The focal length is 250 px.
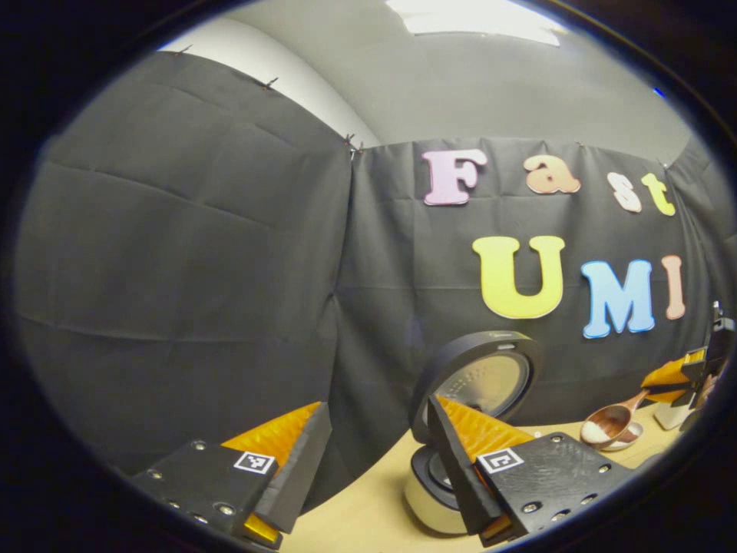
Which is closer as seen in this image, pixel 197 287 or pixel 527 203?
pixel 197 287

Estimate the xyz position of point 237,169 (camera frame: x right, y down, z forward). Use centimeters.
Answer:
(-44.2, -40.7, 66.6)

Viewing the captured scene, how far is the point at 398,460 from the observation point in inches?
19.18

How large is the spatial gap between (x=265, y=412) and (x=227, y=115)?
1.175 metres

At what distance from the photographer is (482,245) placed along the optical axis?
33.42 inches

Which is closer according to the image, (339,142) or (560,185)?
(560,185)

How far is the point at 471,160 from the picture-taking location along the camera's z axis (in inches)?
38.79

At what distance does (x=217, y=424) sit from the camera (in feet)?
1.598

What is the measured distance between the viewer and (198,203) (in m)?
0.550

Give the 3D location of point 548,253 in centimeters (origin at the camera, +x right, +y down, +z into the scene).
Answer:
(66.0, -9.7, 72.3)

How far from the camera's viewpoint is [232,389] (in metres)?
0.573

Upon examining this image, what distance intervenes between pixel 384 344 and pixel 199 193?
2.833ft

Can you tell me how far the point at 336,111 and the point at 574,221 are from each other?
2518 millimetres

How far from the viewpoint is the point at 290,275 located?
84.8cm

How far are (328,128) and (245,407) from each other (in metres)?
1.490

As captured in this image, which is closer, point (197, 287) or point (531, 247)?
point (197, 287)

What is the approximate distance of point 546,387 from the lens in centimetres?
61.5
